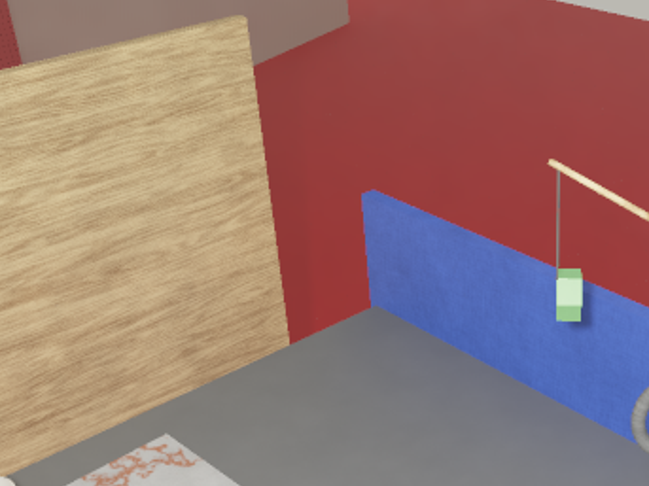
Using depth, how far is the spot at column 441, row 309 from the spot at column 394, row 399 in inches? Just the number. -> 5.8
Using depth, how far is the spot at column 530, row 333 from the nut at column 568, row 295 in inches? Just the number. -> 13.7
Using depth, how far is the spot at column 468, row 449 from the spot at column 184, row 399 in inches? Just the number. -> 13.8
Using depth, how far is the spot at column 581, row 329 from the spot at column 568, row 312 in inches? Just the number. -> 10.8
Distance of the nut at column 568, row 295 from the lens in inches? Just the number. -> 33.9
Can you tell how far the spot at column 441, row 309 is from the camera in inches? Just the number. -> 52.3
